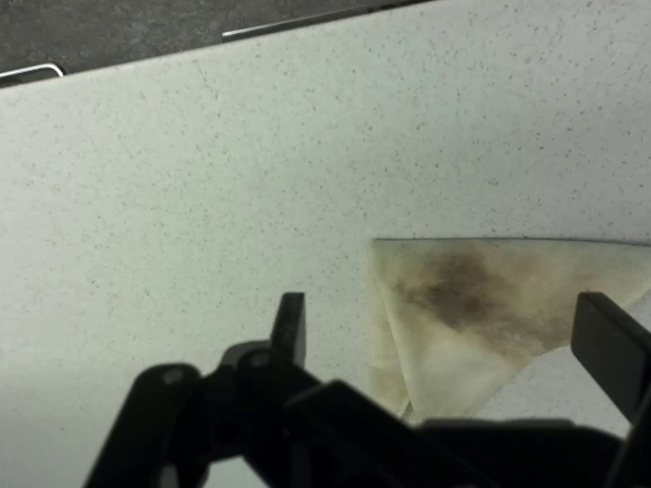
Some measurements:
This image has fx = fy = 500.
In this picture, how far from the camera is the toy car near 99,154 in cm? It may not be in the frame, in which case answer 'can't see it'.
can't see it
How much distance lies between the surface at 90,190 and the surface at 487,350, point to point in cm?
Around 33.2 cm
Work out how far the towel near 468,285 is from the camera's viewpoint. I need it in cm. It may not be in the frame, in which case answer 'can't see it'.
Around 34.4 cm
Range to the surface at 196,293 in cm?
Around 41.9 cm
